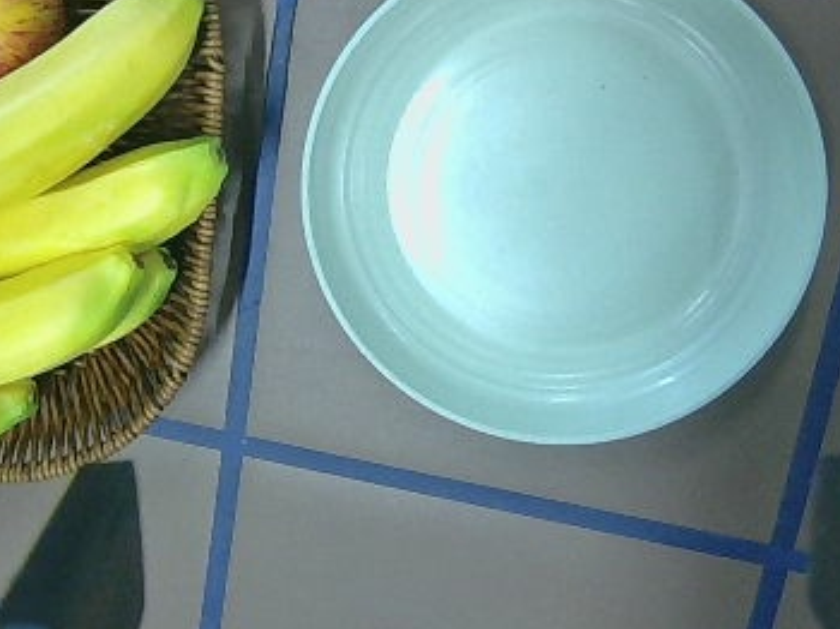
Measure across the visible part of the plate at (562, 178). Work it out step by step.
Physical span ≈ 19.6 cm
Edge pixels: (303, 188), (826, 188)
Apparent span = 826 − 303 = 523 px
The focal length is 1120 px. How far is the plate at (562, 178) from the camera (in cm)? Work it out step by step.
Distance = focal length × physical span / apparent span = 1120 × 19.6 / 523 = 42.0 cm
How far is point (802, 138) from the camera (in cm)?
41.0
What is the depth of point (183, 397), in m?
0.50
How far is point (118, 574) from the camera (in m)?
0.13
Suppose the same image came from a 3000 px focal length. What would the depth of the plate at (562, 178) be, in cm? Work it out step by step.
Distance = focal length × physical span / apparent span = 3000 × 19.6 / 523 = 112.4 cm
